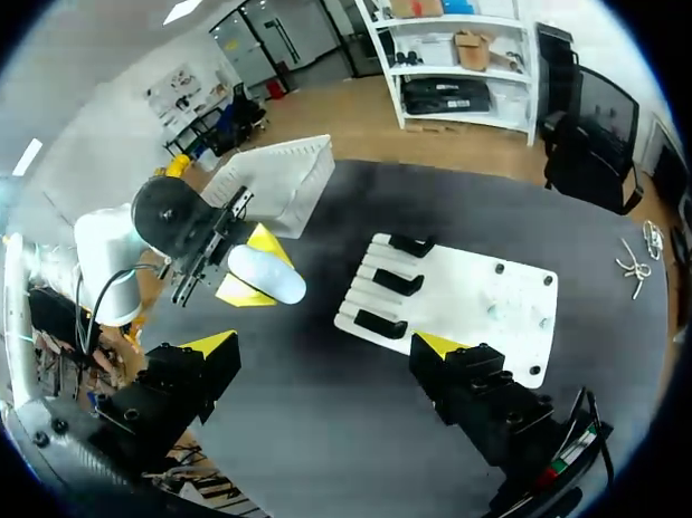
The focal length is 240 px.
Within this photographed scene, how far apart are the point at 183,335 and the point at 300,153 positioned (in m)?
0.505

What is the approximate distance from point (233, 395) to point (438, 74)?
7.662 feet

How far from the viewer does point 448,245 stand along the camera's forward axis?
1.085ft

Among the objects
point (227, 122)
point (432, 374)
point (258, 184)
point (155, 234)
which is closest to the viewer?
point (432, 374)

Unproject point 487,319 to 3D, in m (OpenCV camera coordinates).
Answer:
(0.178, 0.076, 0.250)

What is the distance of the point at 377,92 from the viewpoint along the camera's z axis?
7.862ft

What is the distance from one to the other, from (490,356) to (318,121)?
2.850m

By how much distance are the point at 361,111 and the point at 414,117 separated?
0.687m

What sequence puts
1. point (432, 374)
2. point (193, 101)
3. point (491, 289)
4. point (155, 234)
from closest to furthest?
point (432, 374) < point (155, 234) < point (491, 289) < point (193, 101)

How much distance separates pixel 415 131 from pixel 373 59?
210.8 centimetres

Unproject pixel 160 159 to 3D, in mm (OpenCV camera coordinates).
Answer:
(-2791, -1516, 2525)

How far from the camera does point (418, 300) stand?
0.296m

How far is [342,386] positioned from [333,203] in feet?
1.085

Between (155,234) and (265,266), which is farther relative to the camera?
(155,234)

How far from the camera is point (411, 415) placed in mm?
229

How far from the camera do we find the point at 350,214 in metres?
0.426

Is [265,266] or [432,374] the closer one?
[432,374]

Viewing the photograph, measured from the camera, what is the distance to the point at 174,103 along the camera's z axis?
7.933 ft

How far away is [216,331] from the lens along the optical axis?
1.256 ft

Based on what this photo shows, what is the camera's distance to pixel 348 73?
2979 mm

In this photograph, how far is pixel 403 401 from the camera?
24.2cm

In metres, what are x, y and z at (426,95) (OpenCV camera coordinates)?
(0.652, -1.272, 1.451)

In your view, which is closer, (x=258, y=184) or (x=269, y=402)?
(x=269, y=402)
